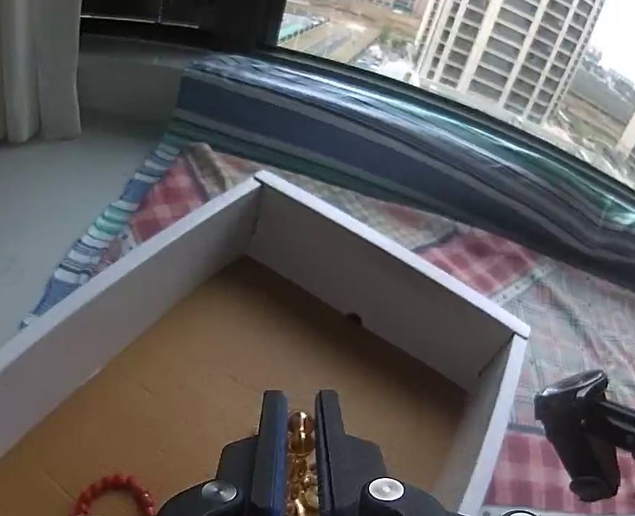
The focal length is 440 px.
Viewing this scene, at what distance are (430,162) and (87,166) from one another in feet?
1.611

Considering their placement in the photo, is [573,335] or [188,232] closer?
[188,232]

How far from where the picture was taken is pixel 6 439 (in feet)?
0.827

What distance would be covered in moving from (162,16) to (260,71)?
257 mm

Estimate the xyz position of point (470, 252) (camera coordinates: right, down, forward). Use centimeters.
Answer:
(21.8, -1.0, 60.6)

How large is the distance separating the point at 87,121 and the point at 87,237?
0.306m

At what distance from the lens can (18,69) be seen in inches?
19.39

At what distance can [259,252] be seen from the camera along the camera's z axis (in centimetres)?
47.8

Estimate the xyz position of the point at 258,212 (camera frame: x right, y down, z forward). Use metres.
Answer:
(-0.061, -0.047, 0.454)

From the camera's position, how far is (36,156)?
0.552m

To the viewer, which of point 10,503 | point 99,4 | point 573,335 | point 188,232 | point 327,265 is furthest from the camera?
point 99,4

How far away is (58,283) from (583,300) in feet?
2.318

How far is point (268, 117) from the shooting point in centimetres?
61.6

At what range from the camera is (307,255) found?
446 mm

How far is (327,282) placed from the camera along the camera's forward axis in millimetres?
451

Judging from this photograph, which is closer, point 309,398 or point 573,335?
point 309,398

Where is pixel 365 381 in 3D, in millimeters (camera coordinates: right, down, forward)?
(46, 116, 406)

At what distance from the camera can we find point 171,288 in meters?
0.387

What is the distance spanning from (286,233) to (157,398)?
205mm

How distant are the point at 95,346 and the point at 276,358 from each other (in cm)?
16.4

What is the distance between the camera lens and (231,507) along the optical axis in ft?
0.224

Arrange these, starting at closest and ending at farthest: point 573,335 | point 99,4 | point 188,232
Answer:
point 188,232 → point 573,335 → point 99,4

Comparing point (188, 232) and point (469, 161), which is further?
point (469, 161)
